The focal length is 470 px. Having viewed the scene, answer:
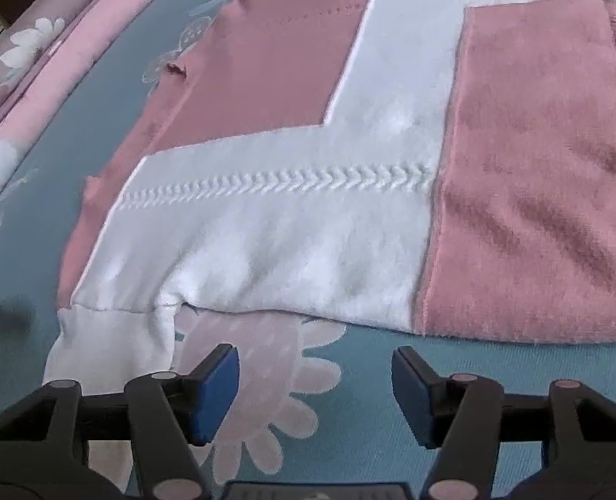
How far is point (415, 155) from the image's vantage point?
0.28 m

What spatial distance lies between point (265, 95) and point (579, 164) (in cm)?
27.1

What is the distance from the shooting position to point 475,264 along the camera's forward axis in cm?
22.5

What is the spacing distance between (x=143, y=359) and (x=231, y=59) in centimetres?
33.8

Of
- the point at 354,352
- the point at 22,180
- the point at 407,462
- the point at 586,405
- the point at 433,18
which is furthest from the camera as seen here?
the point at 22,180

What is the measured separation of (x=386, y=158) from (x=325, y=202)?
0.159ft

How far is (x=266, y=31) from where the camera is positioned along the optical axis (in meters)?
0.47

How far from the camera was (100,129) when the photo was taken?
22.52 inches

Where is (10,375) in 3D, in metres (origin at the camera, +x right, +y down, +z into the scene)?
(-0.287, 0.120, 0.370)

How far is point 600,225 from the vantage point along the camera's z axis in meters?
0.20

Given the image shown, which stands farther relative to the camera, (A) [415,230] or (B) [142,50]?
(B) [142,50]

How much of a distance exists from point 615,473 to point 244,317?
0.774 feet

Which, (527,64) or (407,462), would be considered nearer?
(407,462)

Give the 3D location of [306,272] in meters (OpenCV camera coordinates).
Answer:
(-0.001, 0.013, 0.268)

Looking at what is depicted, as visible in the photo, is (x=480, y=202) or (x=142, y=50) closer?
(x=480, y=202)

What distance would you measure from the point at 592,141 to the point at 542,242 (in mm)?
76

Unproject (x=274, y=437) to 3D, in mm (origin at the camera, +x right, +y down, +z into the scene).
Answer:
(-18, 97, 227)

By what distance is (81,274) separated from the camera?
0.38 meters

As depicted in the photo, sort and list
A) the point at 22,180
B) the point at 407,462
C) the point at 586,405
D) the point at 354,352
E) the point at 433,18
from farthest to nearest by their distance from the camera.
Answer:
1. the point at 22,180
2. the point at 433,18
3. the point at 354,352
4. the point at 407,462
5. the point at 586,405

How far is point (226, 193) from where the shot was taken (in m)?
0.34

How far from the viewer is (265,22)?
0.49m

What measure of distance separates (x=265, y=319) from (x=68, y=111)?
664 millimetres

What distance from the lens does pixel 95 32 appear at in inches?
31.58
